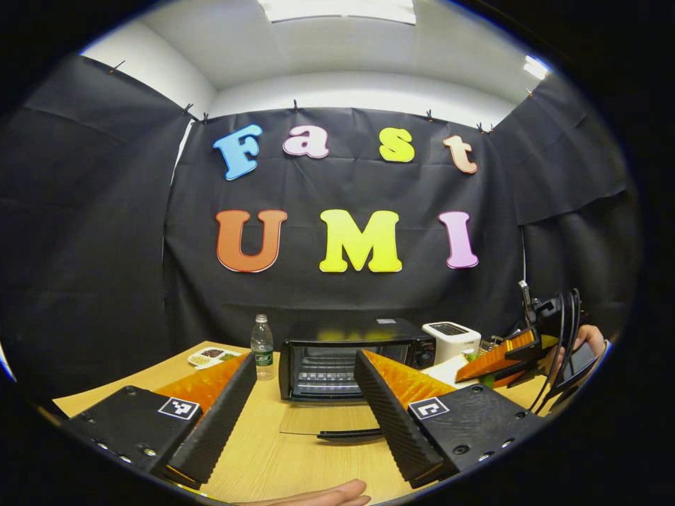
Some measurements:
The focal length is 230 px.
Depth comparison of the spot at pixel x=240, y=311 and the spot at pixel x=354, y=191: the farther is the spot at pixel x=354, y=191.
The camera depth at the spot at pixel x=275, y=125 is 0.96 m.
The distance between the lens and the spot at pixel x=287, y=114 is 0.98 m.
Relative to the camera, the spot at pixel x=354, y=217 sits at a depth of 0.92 m.
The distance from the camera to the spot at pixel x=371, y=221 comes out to 0.93 m.
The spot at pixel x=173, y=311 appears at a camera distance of 0.75 m.
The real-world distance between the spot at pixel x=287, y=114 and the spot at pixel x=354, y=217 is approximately 0.76 m.
